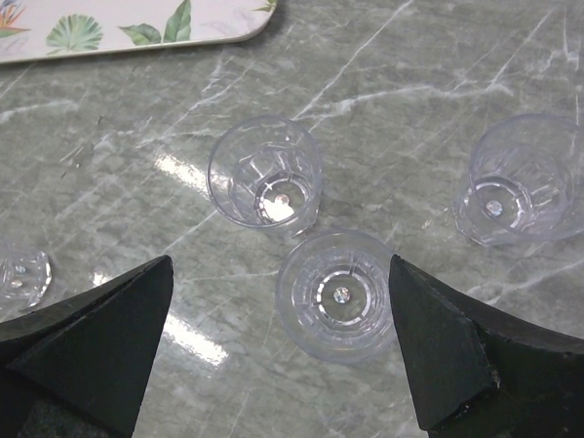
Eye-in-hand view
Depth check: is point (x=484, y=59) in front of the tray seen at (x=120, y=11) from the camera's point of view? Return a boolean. true
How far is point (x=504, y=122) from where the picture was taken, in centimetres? Maybe 26 centimetres.
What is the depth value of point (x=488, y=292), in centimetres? That's 31 centimetres.
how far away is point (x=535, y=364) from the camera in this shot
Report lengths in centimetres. Maybe 6 centimetres.
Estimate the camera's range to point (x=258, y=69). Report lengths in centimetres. Its depth is about 39 centimetres.
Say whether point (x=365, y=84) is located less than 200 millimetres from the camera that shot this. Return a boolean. false
